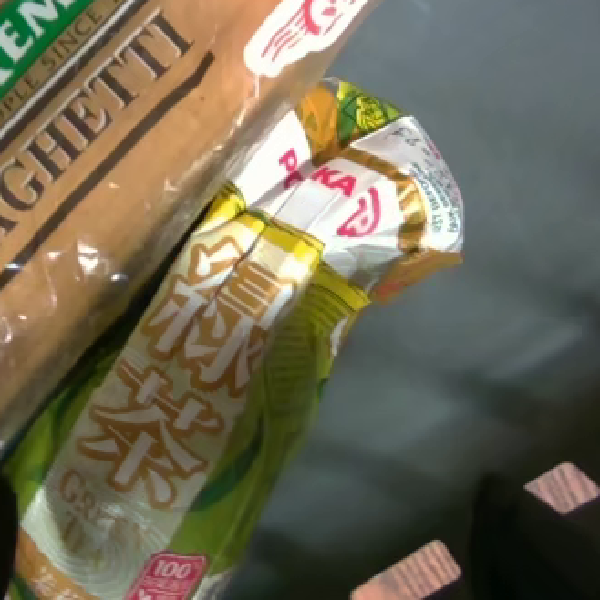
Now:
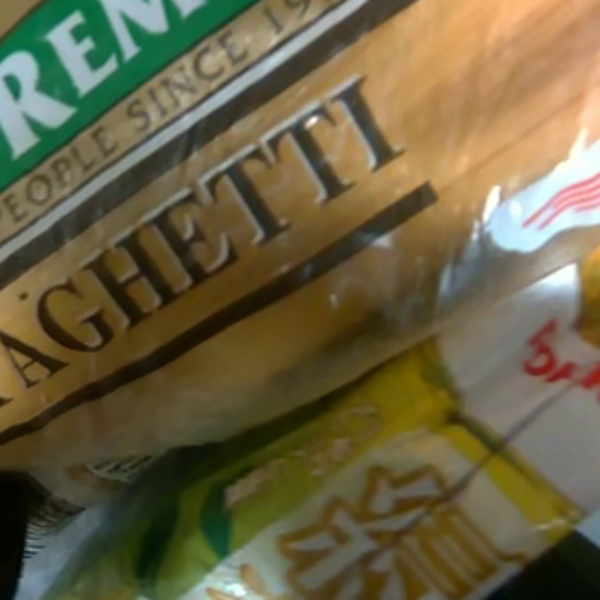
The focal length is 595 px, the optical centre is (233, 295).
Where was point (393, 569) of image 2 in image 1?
[217, 312]
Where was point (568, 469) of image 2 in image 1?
[308, 221]
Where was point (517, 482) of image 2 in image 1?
[280, 234]
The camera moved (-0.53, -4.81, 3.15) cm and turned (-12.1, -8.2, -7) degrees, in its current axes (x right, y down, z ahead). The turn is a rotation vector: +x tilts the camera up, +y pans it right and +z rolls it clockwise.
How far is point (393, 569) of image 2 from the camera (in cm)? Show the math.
Match in image 1: (217, 312)
Lens distortion: small
Without the rotation = (217, 312) rotated by (12.1, 8.2, 7) degrees = (309, 188)
Disparity in y = 188 - 569 = -381 px
Pixels from centre = 188 - 295 = -107 px
Depth = (focal length × move down - pixels from centre × move ahead) / disparity = (595 × (-4.81) - (-107) × 3.15) / (-381) = (-2861.95 - (-337.05)) / (-381) = -2524.9 / (-381) = 6.6 cm
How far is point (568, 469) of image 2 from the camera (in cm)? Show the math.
Match in image 1: (308, 221)
Lens distortion: small
Without the rotation = (308, 221) rotated by (12.1, 8.2, 7) degrees = (420, 100)
Disparity in y = 100 - 469 = -369 px
Pixels from centre = 100 - 295 = -195 px
Depth = (focal length × move down - pixels from centre × move ahead) / disparity = (595 × (-4.81) - (-195) × 3.15) / (-369) = (-2861.95 - (-614.25)) / (-369) = -2247.7 / (-369) = 6.1 cm
